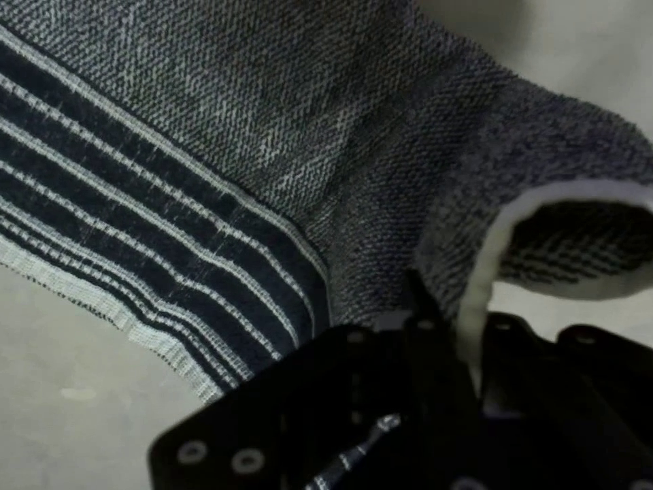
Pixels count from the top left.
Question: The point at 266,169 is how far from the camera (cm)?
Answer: 28.3 centimeters

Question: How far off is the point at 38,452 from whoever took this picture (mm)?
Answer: 357 millimeters

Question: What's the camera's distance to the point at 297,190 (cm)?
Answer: 28.5 centimeters

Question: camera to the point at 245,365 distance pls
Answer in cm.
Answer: 32.4 centimeters

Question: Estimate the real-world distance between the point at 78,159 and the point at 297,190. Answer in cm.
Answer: 12.1 centimeters

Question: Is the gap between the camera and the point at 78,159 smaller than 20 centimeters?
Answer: No

